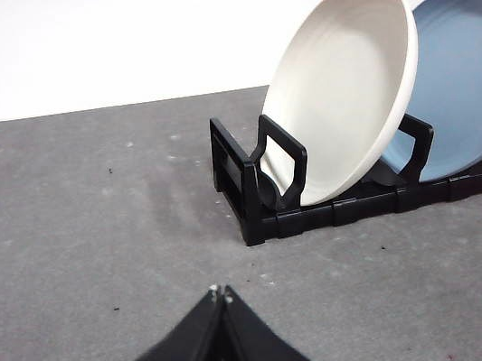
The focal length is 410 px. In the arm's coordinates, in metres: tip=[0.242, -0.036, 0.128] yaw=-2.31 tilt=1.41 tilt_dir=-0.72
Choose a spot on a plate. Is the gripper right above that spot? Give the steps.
Plate: at (342, 85)
Where the gripper would land: below the image
Offset right in the image ≈ 0.110 m
Offset up in the image ≈ 0.301 m
Image right, in the arm's axes = (cos(yaw), sin(yaw)) = (cos(-2.31), sin(-2.31)) = (-0.674, -0.739)
Image up, in the arm's axes = (-sin(yaw), cos(yaw)) = (0.739, -0.674)
Move = offset right · image right + offset up · image up = 0.110 · (-0.674, -0.739) + 0.301 · (0.739, -0.674) = (0.148, -0.284) m
New position = tip + move = (0.242, -0.036) + (0.148, -0.284) = (0.390, -0.320) m
Length of the move = √(0.148² + (-0.284)²) = 0.320 m
Lined up (within 0.02 m)? 0.320 ≥ 0.02, so no
